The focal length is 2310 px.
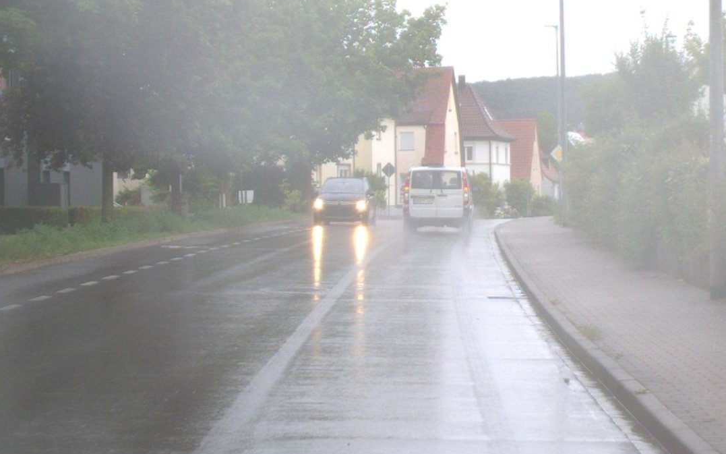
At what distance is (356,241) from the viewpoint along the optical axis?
77.0 meters

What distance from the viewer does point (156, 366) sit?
172 ft

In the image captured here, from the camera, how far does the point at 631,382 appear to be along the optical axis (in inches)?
647

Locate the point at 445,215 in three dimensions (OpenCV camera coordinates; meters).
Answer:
(2.23, -0.32, 62.35)

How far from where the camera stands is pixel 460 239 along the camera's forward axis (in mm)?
62356

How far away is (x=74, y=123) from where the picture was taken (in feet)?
173

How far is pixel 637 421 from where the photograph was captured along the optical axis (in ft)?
48.6

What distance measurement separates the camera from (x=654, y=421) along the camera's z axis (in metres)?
14.7

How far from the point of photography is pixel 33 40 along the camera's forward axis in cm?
3321

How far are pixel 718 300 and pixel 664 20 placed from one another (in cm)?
4223

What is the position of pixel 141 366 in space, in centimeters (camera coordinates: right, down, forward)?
(-505, 316, 5273)

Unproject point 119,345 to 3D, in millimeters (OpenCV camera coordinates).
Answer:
(-5510, 2656, 52393)

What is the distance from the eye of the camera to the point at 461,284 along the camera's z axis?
62367mm

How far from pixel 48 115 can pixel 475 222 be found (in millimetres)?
14532

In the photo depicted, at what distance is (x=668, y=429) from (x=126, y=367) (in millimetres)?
39465
